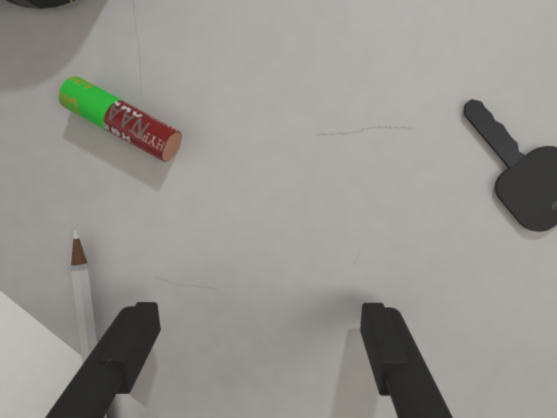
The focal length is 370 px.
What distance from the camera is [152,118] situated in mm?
148

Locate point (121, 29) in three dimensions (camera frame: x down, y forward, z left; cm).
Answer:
(-7.7, 15.8, 6.7)

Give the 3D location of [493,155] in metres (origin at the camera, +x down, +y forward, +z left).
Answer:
(-0.020, 0.140, -0.082)

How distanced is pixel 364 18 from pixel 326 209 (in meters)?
0.076

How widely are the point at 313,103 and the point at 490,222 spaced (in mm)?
83

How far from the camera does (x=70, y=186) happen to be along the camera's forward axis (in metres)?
0.167

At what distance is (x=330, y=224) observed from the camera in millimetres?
151

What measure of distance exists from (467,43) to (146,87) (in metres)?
0.130

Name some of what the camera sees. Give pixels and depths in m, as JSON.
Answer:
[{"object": "pencil", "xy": [83, 299], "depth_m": 0.163}, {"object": "key", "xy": [522, 173], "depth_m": 0.137}, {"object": "battery", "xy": [120, 118], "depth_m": 0.146}]

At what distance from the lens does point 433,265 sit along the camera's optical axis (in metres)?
0.147

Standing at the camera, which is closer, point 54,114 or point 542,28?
point 542,28

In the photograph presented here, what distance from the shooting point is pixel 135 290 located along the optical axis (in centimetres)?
16.6

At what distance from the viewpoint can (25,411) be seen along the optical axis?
18.0 cm

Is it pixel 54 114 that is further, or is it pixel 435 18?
pixel 54 114

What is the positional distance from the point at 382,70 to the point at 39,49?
149 millimetres

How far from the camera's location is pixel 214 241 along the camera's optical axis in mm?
159

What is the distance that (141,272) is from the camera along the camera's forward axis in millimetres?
165
